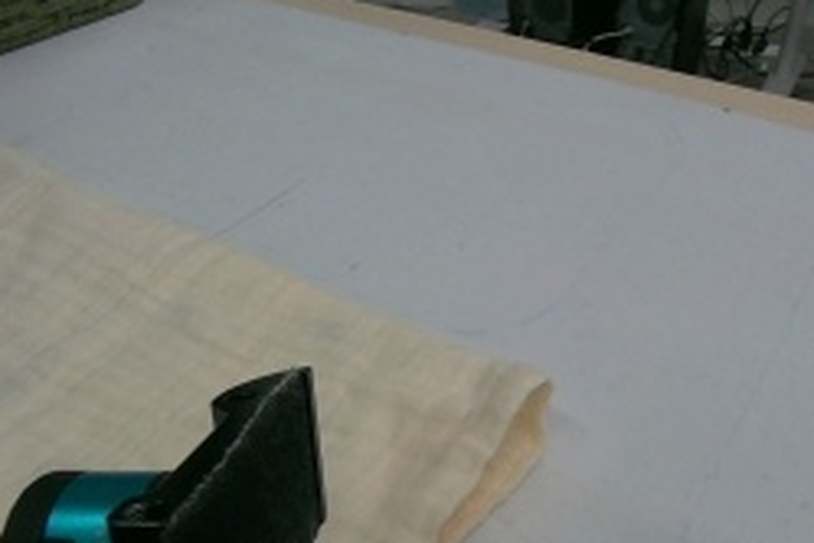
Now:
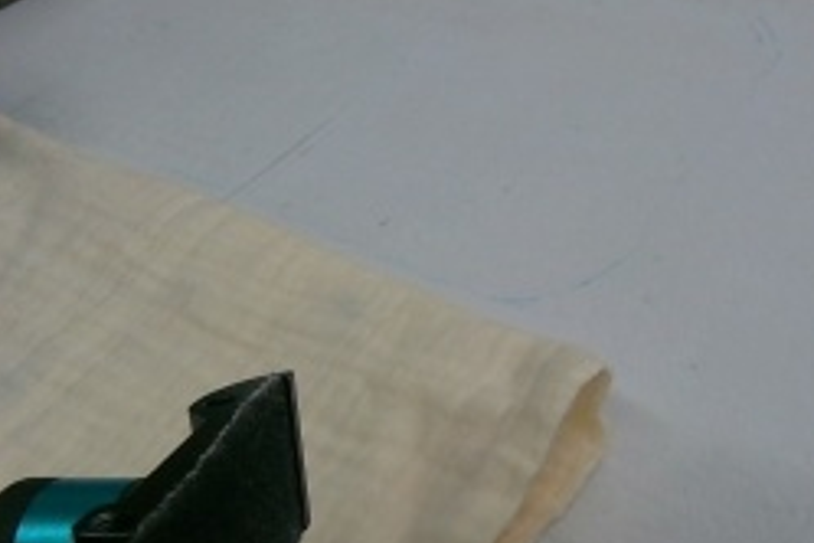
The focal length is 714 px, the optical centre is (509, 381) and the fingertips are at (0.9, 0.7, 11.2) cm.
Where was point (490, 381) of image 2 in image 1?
[455, 390]
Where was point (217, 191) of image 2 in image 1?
[206, 231]
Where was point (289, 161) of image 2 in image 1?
[274, 211]
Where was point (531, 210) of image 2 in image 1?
[484, 261]
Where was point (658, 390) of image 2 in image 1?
[584, 405]
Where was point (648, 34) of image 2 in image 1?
[578, 130]
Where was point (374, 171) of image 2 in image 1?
[349, 223]
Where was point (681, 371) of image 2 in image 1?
[602, 391]
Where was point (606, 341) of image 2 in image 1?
[544, 366]
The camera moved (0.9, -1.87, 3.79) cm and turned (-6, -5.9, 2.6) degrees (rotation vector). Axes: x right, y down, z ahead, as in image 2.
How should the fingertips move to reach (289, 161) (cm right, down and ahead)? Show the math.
In image 1: (274, 211)
Lens distortion: small
With the camera's turn undone = (274, 211) rotated by (6, 5.9, -2.6) degrees = (338, 145)
Disparity in x = 338 - 289 = 49 px
Pixels from centre = 338 - 509 = -171 px
Depth = (focal length * move right - pixels from centre * move ahead) / disparity = (714 * 0.9 - (-171) * 3.79) / 49 = (642.6 - (-648.09)) / 49 = 1290.69 / 49 = 26.3 cm
Right of the camera = (x - centre x) * depth / focal length = (289 - 509) * 26.3 / 714 = -8.1 cm
Down from the camera = (y - centre y) * depth / focal length = (161 - 381) * 26.3 / 714 = -8.1 cm
Offset = (right, down, depth) - fingertips = (-8.1, -8.1, 26.3) - (0.9, 0.7, 11.2) = (-9.0, -8.8, 15.1) cm
Would closing now pinch that exact spot? no
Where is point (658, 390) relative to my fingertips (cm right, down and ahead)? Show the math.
In image 1: (584, 405)
Lens distortion: small
With the camera's turn undone = (584, 405) rotated by (6, 5.9, -2.6) degrees = (659, 325)
Disparity in y = 325 - 390 = -65 px
Pixels from centre = 325 - 381 = -56 px
Depth = (focal length * move down - pixels from centre * move ahead) / disparity = (714 * (-1.87) - (-56) * 3.79) / (-65) = (-1335.18 - (-212.24)) / (-65) = -1122.94 / (-65) = 17.3 cm
Right of the camera = (x - centre x) * depth / focal length = (658 - 509) * 17.3 / 714 = 3.6 cm
Down from the camera = (y - centre y) * depth / focal length = (390 - 381) * 17.3 / 714 = 0.2 cm
Offset = (right, down, depth) - fingertips = (3.6, 0.2, 17.3) - (0.9, 0.7, 11.2) = (2.7, -0.5, 6.1) cm
Would closing now pinch that exact spot? no
